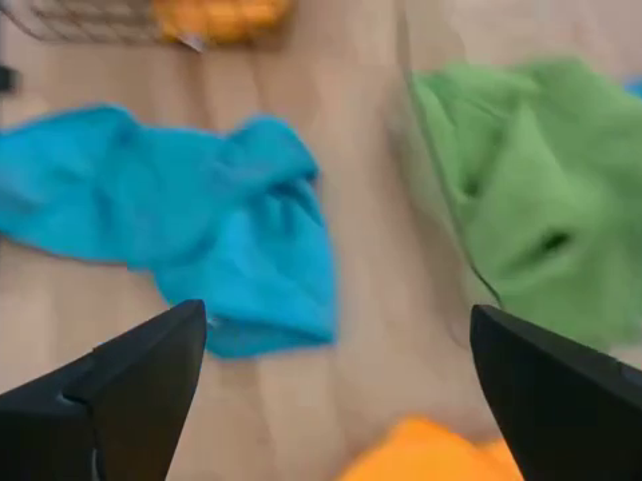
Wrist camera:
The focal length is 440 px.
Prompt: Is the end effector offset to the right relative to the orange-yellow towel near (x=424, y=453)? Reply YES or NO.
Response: NO.

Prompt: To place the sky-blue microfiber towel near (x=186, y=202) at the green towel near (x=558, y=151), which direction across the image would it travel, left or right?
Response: Right.

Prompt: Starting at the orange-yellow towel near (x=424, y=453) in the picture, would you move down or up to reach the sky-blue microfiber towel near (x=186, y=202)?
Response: Up.

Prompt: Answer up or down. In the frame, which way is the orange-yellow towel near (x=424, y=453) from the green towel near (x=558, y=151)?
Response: Down.

